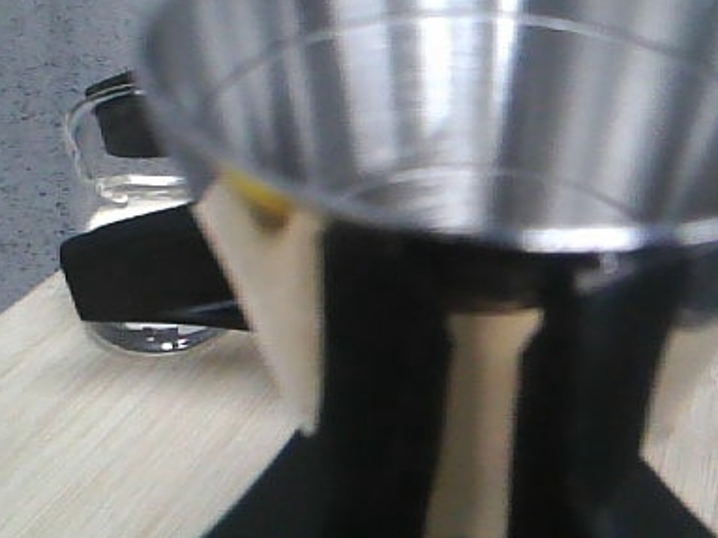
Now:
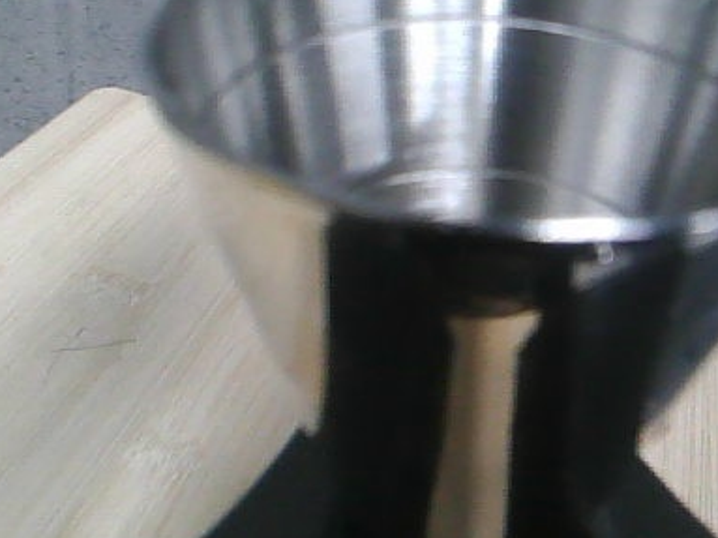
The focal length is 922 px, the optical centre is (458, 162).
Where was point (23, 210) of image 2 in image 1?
hidden
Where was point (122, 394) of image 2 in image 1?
hidden
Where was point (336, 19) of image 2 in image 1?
moved
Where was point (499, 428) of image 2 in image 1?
on the gripper
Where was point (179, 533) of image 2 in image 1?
hidden
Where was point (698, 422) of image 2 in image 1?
out of view
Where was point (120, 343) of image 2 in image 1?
hidden
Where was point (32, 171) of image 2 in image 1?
hidden
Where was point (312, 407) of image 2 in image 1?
on the gripper
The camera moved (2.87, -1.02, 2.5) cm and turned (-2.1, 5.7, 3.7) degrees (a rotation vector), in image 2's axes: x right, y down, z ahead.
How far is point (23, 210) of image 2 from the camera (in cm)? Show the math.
Match in image 1: hidden, so can't triangulate
Estimated depth ≈ 29.2 cm
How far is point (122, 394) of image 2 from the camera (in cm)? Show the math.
Match in image 1: hidden, so can't triangulate
Estimated depth ≈ 23.8 cm
